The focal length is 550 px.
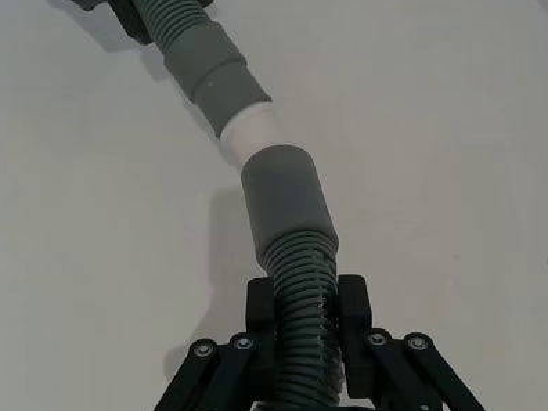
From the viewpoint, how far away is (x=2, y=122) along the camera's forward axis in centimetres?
27.7

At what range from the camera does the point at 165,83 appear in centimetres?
30.6

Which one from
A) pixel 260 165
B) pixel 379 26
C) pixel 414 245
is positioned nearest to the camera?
pixel 260 165

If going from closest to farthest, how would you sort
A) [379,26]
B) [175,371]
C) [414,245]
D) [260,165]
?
[260,165]
[175,371]
[414,245]
[379,26]

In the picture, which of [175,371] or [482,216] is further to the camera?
[482,216]

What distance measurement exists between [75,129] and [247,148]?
0.130m

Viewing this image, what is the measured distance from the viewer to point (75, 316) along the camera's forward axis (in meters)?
0.238

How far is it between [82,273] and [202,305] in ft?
0.185

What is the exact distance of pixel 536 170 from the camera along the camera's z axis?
33.2 cm

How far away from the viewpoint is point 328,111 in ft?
1.047

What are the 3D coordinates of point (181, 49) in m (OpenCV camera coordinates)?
(-0.033, -0.056, 0.200)

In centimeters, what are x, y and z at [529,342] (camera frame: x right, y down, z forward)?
(13.2, 7.1, 27.4)

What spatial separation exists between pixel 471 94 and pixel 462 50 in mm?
37

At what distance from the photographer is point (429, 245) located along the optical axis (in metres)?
0.289

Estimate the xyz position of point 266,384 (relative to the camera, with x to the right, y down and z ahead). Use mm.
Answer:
(-2, 50, 149)

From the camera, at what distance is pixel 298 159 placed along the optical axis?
0.619 feet

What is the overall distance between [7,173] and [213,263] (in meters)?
0.109

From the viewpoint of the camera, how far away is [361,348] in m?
0.152

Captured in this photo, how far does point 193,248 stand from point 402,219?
4.46 inches

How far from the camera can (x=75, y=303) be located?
0.241 meters

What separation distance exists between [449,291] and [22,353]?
0.204 meters

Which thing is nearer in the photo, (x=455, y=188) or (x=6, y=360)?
(x=6, y=360)

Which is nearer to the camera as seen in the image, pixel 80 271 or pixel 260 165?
pixel 260 165
